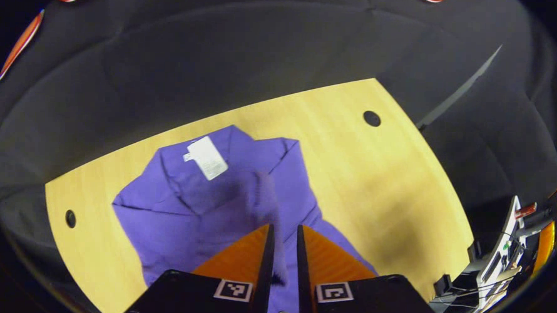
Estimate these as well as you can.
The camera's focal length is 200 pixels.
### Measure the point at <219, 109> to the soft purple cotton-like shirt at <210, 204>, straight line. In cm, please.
Approximately 23.6 centimeters

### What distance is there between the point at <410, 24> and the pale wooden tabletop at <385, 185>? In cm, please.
Approximately 42.7 centimeters

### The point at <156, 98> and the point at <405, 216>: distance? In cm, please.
Approximately 60.3 centimeters

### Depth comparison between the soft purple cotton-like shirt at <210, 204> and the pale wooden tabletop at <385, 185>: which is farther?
The pale wooden tabletop

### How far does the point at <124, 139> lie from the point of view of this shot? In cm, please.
Approximately 35.2 centimeters

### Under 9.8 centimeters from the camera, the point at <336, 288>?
Yes

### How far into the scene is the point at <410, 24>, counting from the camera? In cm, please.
Approximately 25.8 centimeters

